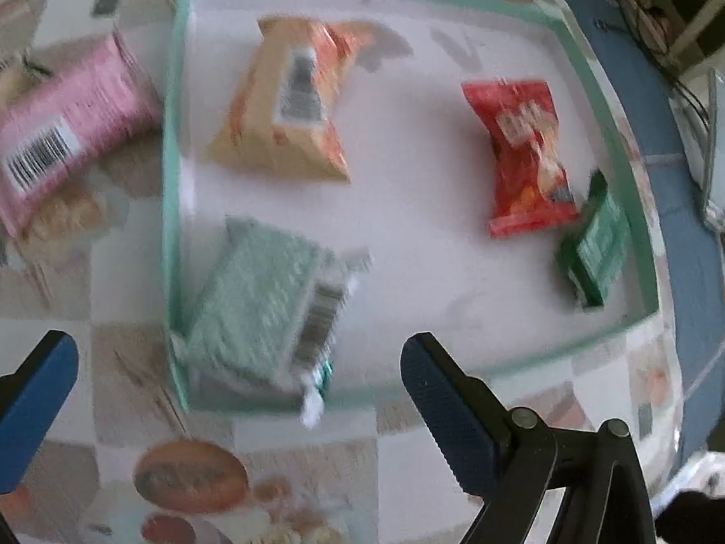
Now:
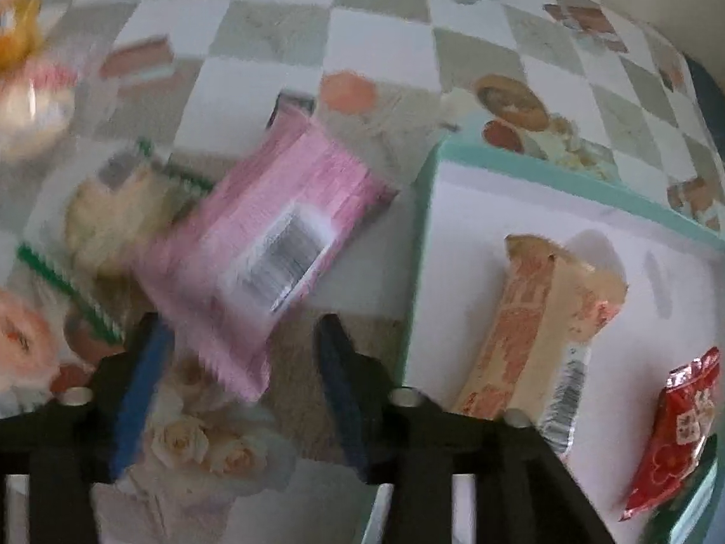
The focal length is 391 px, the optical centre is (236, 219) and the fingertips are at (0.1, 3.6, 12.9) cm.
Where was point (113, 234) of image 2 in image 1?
out of view
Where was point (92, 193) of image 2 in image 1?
out of view
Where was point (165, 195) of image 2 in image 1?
[22, 75]
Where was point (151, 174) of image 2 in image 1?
[17, 63]
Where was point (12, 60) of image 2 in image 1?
out of view
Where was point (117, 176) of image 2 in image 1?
out of view
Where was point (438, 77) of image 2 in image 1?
out of view
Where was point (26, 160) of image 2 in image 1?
out of view
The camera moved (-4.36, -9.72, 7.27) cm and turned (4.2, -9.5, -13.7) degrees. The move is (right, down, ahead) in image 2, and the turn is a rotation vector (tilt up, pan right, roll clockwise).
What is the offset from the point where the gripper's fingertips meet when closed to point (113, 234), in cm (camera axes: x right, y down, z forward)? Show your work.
Match in image 1: out of view, so can't triangulate
Depth by eye ≈ 15.2 cm
Right of the camera = (x - centre x) * depth / focal length = (113 - 236) * 15.2 / 391 = -4.8 cm
Down from the camera = (y - centre y) * depth / focal length = (234 - 219) * 15.2 / 391 = 0.6 cm
From the fingertips = (right, down, depth) - fingertips = (-4.8, 0.6, 15.2) - (0.1, 3.6, 12.9) = (-4.9, -3.0, 2.3) cm
Between the fingers? no
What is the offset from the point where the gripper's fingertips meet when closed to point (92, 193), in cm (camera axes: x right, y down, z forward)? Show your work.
Match in image 1: out of view, so can't triangulate
Depth by eye ≈ 16.1 cm
Right of the camera ≈ -6.2 cm
Down from the camera ≈ -1.1 cm
From the fingertips = (right, down, depth) - fingertips = (-6.2, -1.1, 16.1) - (0.1, 3.6, 12.9) = (-6.3, -4.7, 3.2) cm
Between the fingers? no
